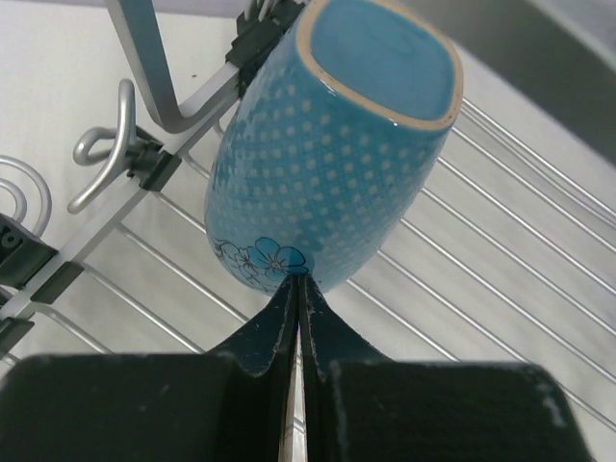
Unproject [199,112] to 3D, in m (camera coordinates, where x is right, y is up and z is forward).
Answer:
(-0.047, 0.053, 0.162)

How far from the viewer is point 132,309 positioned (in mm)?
206

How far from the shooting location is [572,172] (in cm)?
27.2

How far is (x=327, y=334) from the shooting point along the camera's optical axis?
8.9cm

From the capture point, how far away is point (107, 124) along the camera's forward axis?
8.85 inches

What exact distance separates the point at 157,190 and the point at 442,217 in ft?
0.57

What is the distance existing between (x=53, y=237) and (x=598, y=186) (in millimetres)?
362

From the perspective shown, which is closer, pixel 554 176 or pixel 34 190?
pixel 34 190

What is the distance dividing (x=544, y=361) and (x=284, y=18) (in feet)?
0.83

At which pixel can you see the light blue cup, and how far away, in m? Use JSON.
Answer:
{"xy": [327, 154], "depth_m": 0.097}

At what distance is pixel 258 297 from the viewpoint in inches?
8.55

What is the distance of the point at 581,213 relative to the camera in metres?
0.27

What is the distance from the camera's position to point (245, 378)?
39 millimetres

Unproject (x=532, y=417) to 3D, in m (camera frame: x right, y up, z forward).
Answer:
(0.019, -0.015, 0.031)

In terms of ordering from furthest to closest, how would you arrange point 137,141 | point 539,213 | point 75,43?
1. point 539,213
2. point 75,43
3. point 137,141

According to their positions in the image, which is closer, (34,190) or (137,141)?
(137,141)

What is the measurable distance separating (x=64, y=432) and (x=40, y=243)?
0.14 m

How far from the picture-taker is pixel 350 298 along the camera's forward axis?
8.92 inches
